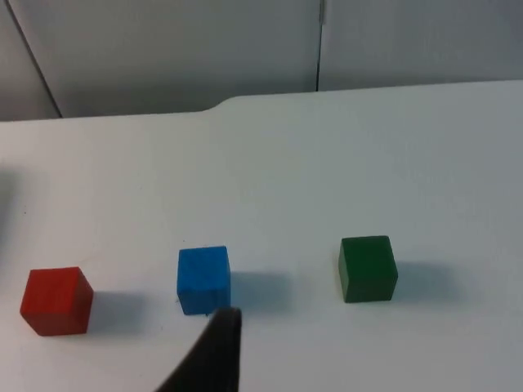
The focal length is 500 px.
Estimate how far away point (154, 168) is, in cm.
65.5
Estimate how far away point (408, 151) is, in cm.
65.1
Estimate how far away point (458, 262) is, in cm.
54.3
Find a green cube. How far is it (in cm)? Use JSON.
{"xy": [367, 269], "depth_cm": 48.6}
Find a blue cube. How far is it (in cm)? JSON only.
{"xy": [203, 279], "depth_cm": 48.6}
